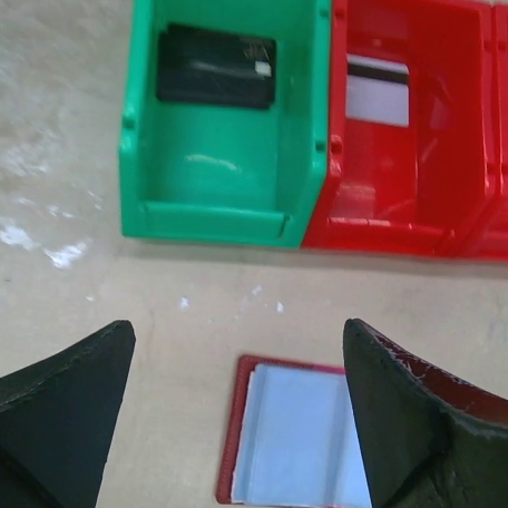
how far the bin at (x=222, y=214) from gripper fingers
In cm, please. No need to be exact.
14
